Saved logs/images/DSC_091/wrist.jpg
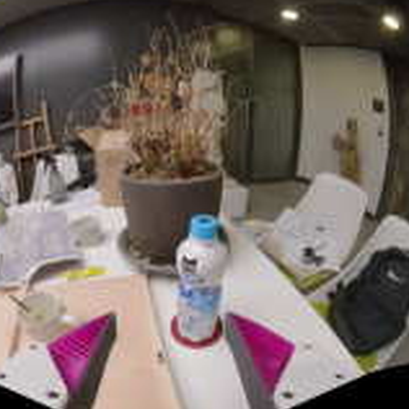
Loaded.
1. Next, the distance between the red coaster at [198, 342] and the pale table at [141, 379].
About 4.2 inches apart.
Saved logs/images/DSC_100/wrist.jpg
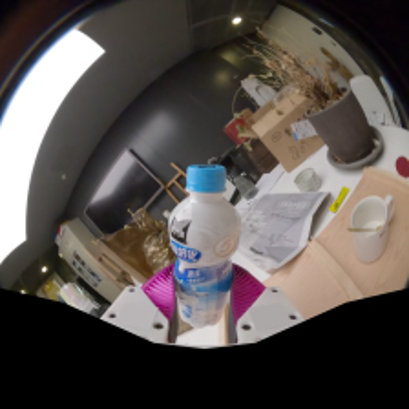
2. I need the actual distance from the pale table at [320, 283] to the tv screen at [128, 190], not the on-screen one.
~101.0 inches
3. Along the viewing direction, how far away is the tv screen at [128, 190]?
Maybe 91.0 inches.
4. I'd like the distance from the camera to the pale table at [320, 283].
The camera is 8.3 inches from the pale table at [320, 283].
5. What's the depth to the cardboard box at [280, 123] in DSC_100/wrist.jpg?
Close to 22.1 inches.
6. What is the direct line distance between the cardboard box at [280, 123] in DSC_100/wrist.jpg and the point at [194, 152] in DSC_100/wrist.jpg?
Approximately 71.8 inches.
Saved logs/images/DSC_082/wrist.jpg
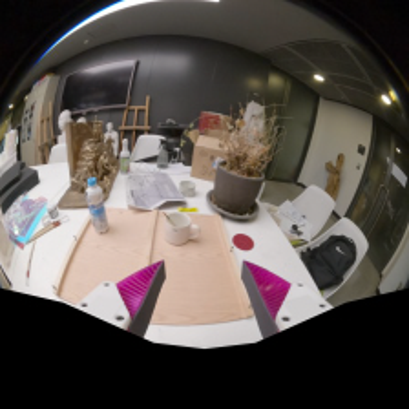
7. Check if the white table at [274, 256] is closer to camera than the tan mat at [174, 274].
No
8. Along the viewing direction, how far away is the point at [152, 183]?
33.2 inches.
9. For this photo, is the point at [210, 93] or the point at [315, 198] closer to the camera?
The point at [315, 198] is nearer the lens.
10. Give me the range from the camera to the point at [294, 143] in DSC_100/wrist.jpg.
Close to 23.0 inches.
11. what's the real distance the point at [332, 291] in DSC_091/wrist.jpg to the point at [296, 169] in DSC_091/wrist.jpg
approx 136.7 inches
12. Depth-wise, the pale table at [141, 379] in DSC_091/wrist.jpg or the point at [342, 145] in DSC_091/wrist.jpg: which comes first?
The closer one is the pale table at [141, 379] in DSC_091/wrist.jpg.
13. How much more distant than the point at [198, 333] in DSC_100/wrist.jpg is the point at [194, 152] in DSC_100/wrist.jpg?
76.2 inches more distance.
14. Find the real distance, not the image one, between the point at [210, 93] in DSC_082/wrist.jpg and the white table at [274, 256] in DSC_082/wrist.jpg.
My estimate is 99.8 inches.
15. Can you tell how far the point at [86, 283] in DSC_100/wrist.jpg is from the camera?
Looks like 98.6 inches.
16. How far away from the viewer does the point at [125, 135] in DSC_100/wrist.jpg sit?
The camera is 86.3 inches from the point at [125, 135] in DSC_100/wrist.jpg.
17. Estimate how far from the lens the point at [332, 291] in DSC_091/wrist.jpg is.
Looks like 31.8 inches.
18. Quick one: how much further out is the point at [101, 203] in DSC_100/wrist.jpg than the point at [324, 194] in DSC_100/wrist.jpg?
The point at [101, 203] in DSC_100/wrist.jpg sits 79.9 inches further back.
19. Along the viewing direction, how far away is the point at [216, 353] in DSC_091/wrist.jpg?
The depth is 11.7 inches.
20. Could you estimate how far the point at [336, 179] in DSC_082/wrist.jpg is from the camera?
Roughly 95.3 inches.
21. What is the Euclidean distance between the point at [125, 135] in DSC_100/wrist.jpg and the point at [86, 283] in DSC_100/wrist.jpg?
roughly 129.9 inches
